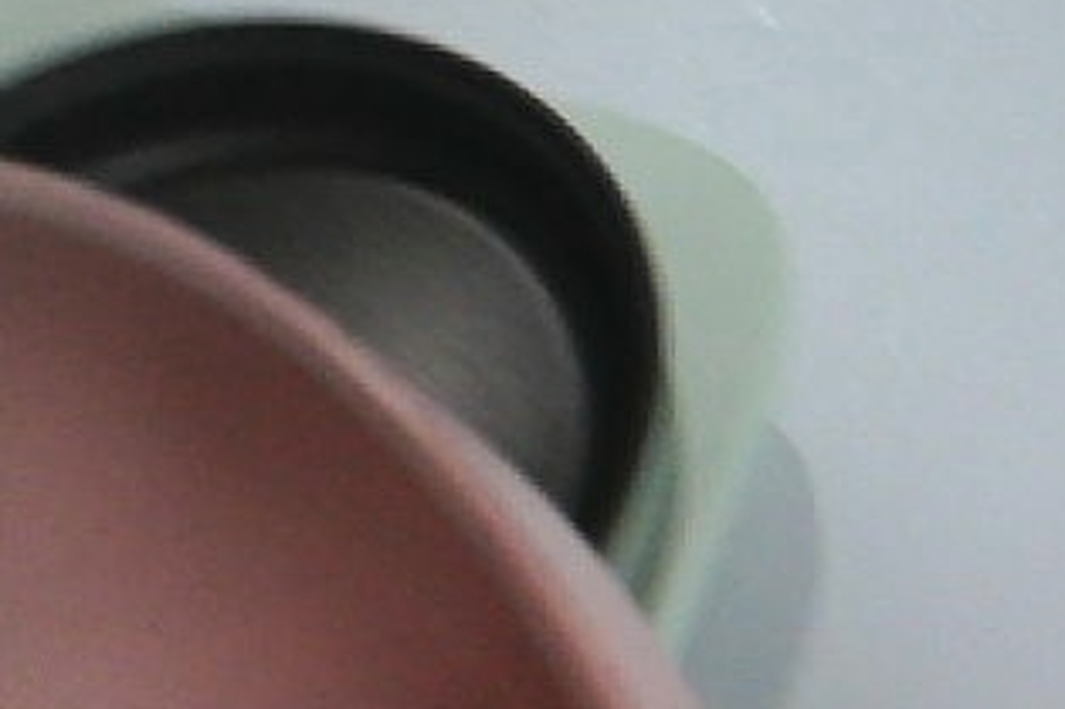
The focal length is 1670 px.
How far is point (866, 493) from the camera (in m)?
0.360
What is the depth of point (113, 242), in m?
0.119
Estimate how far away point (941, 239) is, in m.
0.385
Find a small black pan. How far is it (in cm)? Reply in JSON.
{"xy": [395, 181], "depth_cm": 32.3}
